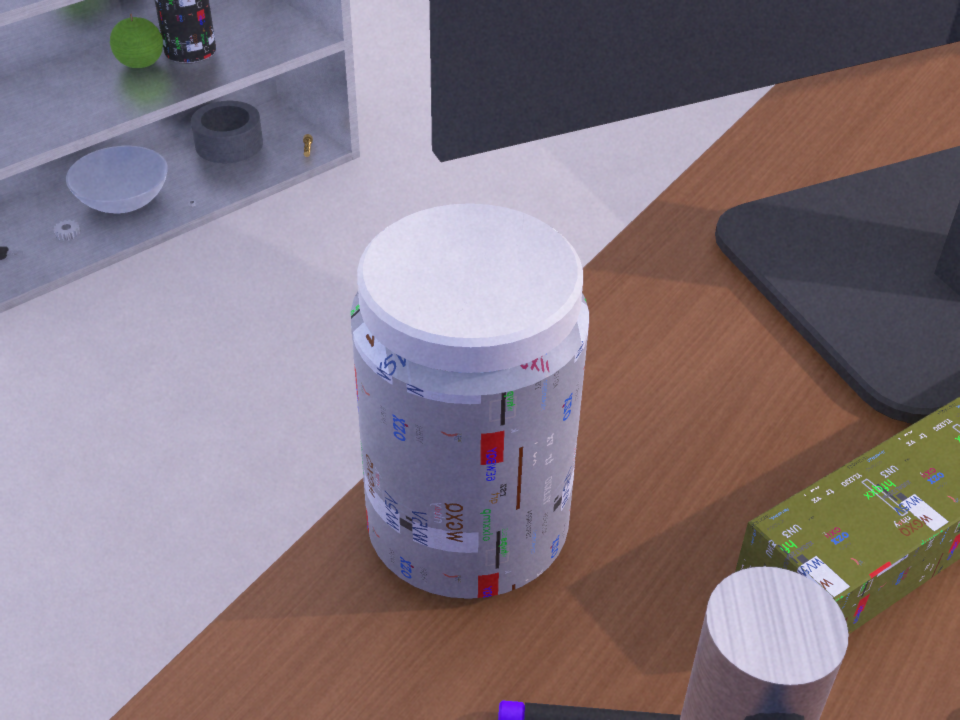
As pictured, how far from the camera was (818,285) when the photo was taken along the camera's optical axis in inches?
23.26

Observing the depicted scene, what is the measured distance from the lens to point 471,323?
0.38 meters

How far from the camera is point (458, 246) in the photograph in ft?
1.33

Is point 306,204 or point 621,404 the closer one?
point 621,404

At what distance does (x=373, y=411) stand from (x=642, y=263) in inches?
9.85

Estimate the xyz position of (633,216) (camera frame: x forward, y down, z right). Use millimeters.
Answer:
(1800, -217, 232)

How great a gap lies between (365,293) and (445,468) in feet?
0.22

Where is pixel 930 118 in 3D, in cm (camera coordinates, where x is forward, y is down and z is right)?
(72.6, -14.7, 27.5)

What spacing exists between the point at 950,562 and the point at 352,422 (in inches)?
41.74

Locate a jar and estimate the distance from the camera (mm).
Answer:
[469,395], 381 mm

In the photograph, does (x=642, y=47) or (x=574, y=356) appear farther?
(x=642, y=47)

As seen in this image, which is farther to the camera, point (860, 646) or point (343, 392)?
point (343, 392)

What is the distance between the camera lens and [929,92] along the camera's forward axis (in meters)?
0.75

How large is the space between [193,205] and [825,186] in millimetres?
1289

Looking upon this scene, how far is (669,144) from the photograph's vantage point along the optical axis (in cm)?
194.7

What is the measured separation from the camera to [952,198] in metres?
0.65

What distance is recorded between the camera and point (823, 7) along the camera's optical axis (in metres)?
0.46

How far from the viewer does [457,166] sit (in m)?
1.89
